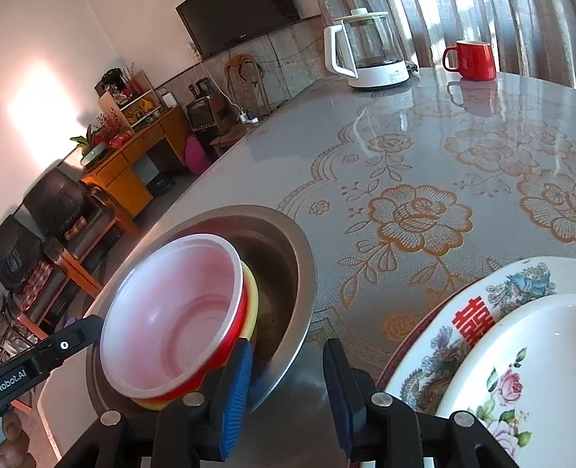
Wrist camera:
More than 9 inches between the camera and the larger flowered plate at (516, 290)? no
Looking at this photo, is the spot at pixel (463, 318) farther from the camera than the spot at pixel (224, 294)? no
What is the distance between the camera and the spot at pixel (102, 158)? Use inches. 85.9 inches
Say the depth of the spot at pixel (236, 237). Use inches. 8.0 inches
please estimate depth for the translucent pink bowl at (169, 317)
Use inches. 7.6 inches
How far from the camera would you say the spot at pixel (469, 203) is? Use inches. 8.1 inches
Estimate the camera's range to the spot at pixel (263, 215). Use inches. 7.4 inches
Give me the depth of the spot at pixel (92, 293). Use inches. 76.7 inches
